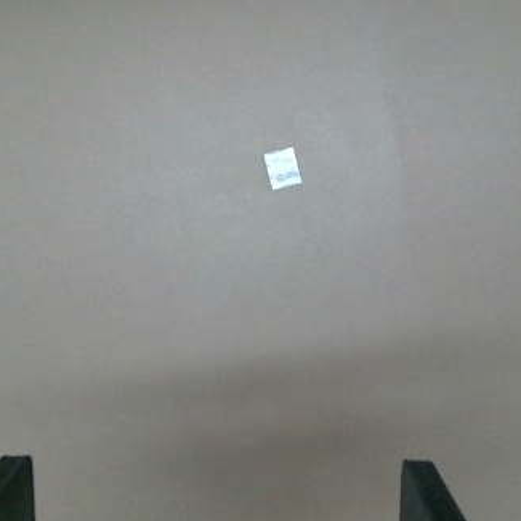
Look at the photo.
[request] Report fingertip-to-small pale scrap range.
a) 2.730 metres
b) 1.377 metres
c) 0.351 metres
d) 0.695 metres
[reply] c
